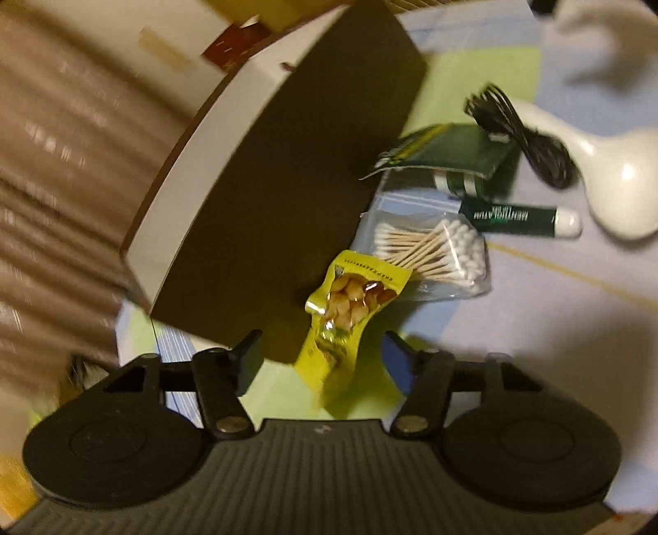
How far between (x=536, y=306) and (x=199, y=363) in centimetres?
16.1

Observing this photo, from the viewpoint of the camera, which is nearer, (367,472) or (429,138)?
(367,472)

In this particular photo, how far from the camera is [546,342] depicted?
4.79 inches

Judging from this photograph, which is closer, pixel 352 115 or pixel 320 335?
pixel 320 335

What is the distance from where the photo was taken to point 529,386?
0.068m

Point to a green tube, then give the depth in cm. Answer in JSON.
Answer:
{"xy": [522, 216], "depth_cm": 14.5}

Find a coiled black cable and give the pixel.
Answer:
(522,136)

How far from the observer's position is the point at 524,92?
18.5 cm

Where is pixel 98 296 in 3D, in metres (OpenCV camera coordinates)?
(-1.122, 0.187, 1.207)

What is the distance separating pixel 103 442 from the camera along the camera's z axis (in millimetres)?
43

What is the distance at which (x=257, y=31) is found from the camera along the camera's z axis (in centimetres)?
43.1

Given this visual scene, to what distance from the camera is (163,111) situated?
1179 mm

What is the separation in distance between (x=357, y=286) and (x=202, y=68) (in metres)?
1.035

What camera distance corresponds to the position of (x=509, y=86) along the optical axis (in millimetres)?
197

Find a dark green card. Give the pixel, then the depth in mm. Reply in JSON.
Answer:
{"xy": [444, 150], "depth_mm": 178}

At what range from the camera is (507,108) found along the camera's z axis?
0.158 meters

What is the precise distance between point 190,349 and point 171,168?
0.233m

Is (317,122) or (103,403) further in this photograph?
(317,122)

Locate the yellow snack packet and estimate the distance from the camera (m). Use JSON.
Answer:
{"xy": [350, 305], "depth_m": 0.183}

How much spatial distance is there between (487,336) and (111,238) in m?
1.509

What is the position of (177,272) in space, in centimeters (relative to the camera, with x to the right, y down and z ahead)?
(-8.1, 0.7, 15.5)
